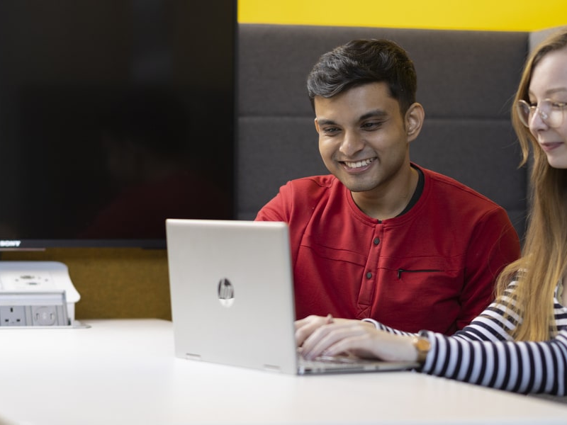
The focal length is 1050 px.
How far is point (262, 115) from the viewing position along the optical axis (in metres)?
2.86

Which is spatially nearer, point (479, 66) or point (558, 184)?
point (558, 184)

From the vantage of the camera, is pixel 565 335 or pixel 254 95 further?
pixel 254 95

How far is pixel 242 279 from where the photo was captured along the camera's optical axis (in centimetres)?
153

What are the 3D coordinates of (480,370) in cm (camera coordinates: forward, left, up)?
(150, -28, -23)

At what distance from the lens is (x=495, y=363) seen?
1.50m

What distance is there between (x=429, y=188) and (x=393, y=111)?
0.19 metres

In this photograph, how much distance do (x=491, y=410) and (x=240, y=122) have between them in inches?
69.4

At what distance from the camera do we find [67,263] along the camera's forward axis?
275 centimetres

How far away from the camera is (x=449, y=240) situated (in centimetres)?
222

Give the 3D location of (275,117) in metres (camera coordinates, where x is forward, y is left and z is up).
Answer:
(2.86, 0.02, 0.26)

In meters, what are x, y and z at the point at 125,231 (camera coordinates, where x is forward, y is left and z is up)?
(2.67, 0.40, -0.05)

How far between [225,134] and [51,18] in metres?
0.52

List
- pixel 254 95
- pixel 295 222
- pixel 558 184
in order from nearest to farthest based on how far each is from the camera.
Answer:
pixel 558 184
pixel 295 222
pixel 254 95

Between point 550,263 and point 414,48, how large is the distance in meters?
1.28

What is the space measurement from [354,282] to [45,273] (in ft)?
2.77

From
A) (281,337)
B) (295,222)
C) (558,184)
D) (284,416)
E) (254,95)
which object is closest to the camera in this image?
(284,416)

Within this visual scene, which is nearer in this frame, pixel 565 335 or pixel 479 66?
pixel 565 335

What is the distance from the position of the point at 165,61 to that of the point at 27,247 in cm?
58

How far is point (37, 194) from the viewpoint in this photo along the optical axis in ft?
8.51

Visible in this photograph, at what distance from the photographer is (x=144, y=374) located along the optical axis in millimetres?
1544

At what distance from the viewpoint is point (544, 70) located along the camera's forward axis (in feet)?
5.51

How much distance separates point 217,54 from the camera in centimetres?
271
